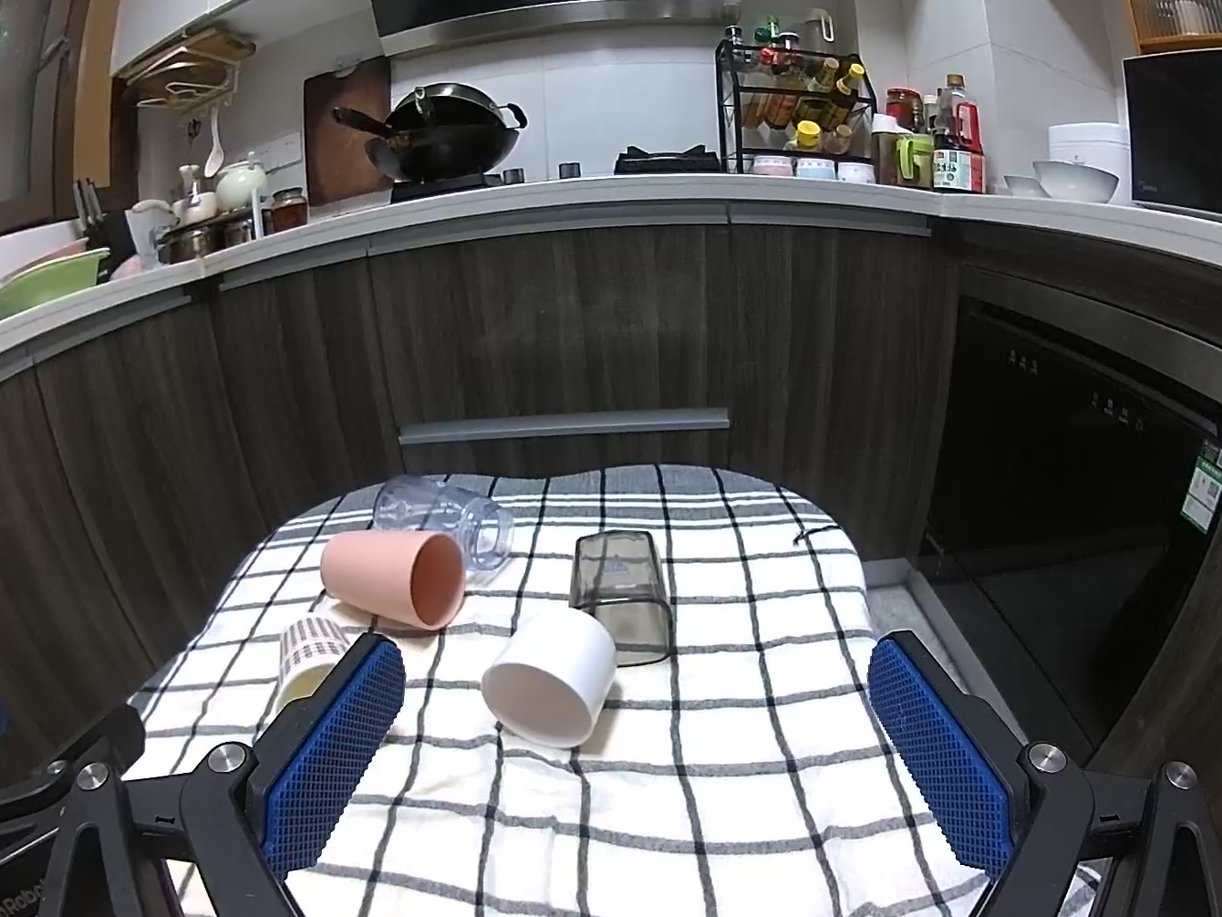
[INFO] the black dishwasher or the pink cup seen at (407, 576) farther away: The black dishwasher.
[INFO] the white cup seen at (548, 683) width, estimated: 62 millimeters.
[INFO] farther target (the spice rack seen at (746, 90), the white cup seen at (548, 683)): The spice rack.
